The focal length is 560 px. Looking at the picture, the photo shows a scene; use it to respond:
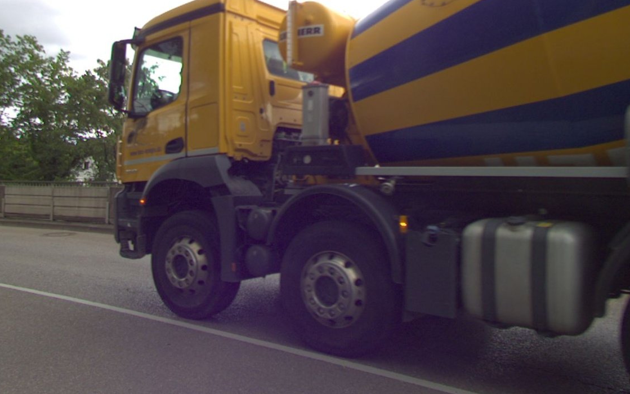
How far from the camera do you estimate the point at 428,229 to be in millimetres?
4078

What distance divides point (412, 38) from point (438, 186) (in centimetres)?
121

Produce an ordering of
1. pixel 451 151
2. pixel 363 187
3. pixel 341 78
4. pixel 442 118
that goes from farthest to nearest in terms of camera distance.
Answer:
1. pixel 363 187
2. pixel 341 78
3. pixel 442 118
4. pixel 451 151

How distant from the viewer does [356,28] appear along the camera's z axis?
18.0ft

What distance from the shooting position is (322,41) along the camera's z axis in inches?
194

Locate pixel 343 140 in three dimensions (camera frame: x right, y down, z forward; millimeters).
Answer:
(262, -512, 5235)

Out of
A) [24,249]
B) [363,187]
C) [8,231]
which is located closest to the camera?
[363,187]

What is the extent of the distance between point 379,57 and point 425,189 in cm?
172

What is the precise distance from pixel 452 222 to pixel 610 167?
4.25 feet

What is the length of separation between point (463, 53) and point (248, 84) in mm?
2093

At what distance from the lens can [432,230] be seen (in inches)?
157

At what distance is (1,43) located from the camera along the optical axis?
25.6 meters

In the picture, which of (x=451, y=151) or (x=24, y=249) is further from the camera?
(x=24, y=249)

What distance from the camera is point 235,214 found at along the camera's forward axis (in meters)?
5.48

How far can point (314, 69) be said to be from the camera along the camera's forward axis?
4847 mm

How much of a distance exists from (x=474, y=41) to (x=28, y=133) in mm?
25470

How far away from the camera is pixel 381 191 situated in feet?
16.7

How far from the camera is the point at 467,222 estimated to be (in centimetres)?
454

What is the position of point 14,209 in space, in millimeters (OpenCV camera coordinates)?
(-8324, 354, 14932)

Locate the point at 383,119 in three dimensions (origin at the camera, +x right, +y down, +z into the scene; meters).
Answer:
(0.70, -0.78, 5.87)

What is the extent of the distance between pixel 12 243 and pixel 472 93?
10.4 meters

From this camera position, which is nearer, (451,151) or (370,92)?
(451,151)

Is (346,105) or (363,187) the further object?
(363,187)
